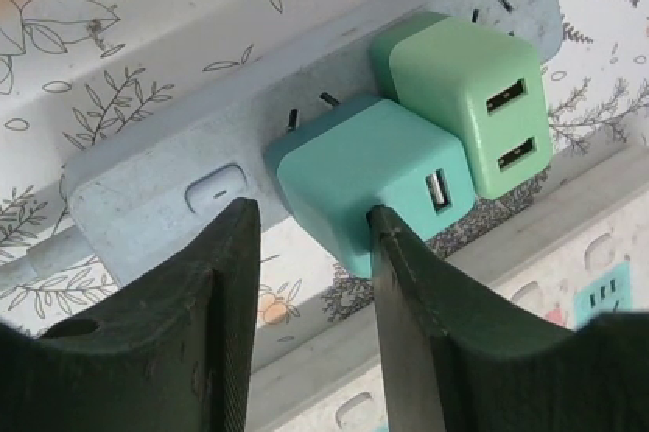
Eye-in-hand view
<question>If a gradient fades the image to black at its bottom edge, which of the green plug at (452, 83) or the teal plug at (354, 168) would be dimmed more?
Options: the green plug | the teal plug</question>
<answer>the teal plug</answer>
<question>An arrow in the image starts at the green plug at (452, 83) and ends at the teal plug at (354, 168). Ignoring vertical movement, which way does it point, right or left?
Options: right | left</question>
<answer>left</answer>
